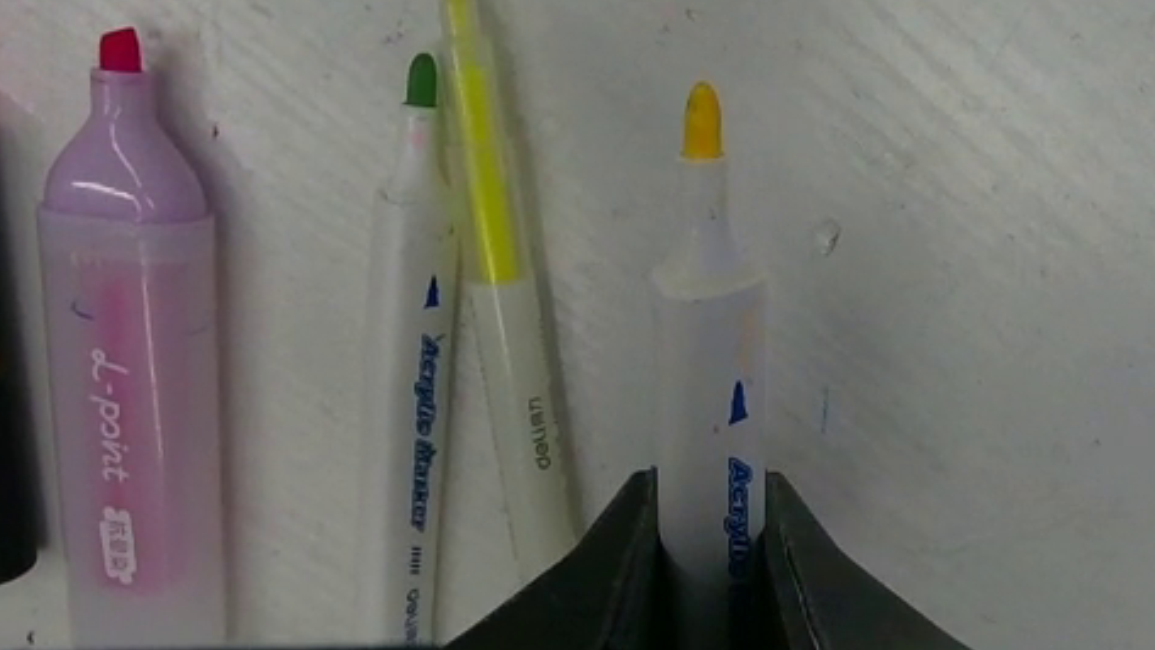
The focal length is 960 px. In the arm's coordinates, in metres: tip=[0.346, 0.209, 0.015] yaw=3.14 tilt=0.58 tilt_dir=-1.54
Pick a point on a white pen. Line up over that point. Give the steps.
White pen: pixel (410, 315)
Spot straight below the gripper: (710, 429)
Gap right in the image ~ -0.045 m
Gap up in the image ~ 0.021 m
Image right, in the arm's axes = (cos(yaw), sin(yaw)) = (cos(3.14), sin(3.14)) = (-1.000, 0.002)
Image up, in the arm's axes = (-sin(yaw), cos(yaw)) = (-0.002, -1.000)
Move = gap right * image right + gap up * image up = -0.045 * (-1.000, 0.002) + 0.021 * (-0.002, -1.000) = (0.045, -0.021) m
Goal = tip + move = (0.346, 0.209) + (0.045, -0.021) = (0.391, 0.188) m
Distance to move = sqrt(0.045**2 + (-0.021)**2) = 0.050 m
Lined up before moving (within 0.02 m)? 0.050 >= 0.02, so no
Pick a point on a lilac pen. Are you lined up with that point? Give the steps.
Lilac pen: pixel (127, 247)
Spot straight below the gripper: (710, 429)
Gap right in the image ~ -0.082 m
Gap up in the image ~ 0.033 m
Image right, in the arm's axes = (cos(yaw), sin(yaw)) = (cos(3.14), sin(3.14)) = (-1.000, 0.002)
Image up, in the arm's axes = (-sin(yaw), cos(yaw)) = (-0.002, -1.000)
Move = gap right * image right + gap up * image up = -0.082 * (-1.000, 0.002) + 0.033 * (-0.002, -1.000) = (0.082, -0.033) m
Goal = tip + move = (0.346, 0.209) + (0.082, -0.033) = (0.428, 0.176) m
Distance to move = sqrt(0.082**2 + (-0.033)**2) = 0.088 m
Lined up (within 0.02 m)? 0.088 >= 0.02, so no
